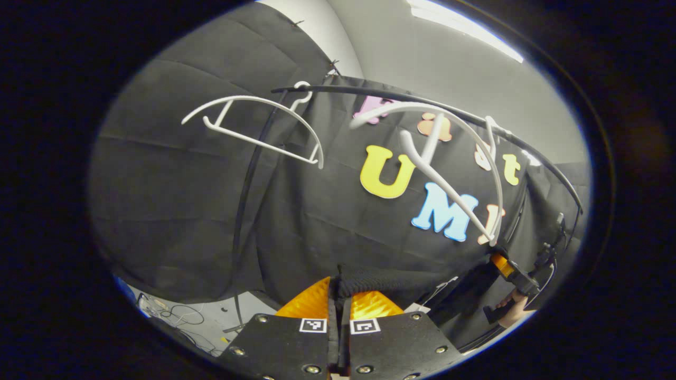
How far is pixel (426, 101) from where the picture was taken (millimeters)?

226 millimeters

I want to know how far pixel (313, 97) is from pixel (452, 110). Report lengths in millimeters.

1162 millimeters

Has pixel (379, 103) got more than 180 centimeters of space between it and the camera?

No

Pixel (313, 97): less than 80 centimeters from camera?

No

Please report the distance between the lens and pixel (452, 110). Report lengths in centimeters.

20.6 centimeters

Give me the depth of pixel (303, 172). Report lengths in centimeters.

103.7 centimeters

